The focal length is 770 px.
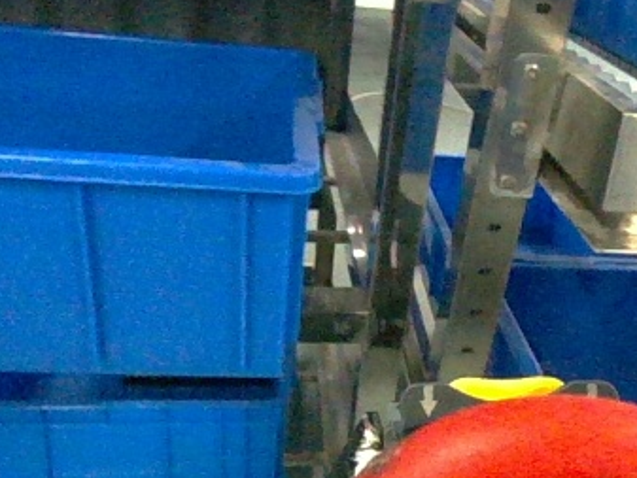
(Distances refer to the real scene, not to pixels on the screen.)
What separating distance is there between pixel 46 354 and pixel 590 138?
0.395 meters

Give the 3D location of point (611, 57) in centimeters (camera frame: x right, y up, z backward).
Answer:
(29.4, 18.4, -74.3)

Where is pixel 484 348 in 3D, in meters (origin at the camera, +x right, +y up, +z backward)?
(0.163, -0.108, -0.733)

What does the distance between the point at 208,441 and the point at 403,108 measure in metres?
0.503

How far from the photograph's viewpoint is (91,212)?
481 mm

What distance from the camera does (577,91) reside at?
0.546 meters

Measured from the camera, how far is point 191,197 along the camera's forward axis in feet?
1.566

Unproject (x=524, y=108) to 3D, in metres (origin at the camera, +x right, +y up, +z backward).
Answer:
(0.163, 0.104, -0.594)

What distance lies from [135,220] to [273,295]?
0.324 feet

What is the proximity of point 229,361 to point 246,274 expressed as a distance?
0.071 meters

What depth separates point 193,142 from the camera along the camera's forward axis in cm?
80.8

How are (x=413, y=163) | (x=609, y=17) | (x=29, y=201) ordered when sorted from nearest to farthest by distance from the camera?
(x=29, y=201), (x=413, y=163), (x=609, y=17)

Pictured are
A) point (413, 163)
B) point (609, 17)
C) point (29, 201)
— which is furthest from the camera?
point (609, 17)

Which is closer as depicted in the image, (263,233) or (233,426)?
(263,233)

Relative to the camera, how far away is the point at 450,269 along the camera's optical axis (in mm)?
694

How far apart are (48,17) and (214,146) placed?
0.629ft

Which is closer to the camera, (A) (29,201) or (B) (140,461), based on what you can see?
(A) (29,201)

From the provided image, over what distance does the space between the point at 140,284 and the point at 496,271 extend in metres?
0.326

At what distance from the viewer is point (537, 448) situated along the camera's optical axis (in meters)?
0.077

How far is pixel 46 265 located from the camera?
0.498 m

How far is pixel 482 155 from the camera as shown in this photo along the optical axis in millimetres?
619

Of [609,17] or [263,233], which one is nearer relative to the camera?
[263,233]

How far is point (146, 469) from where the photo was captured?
909 millimetres
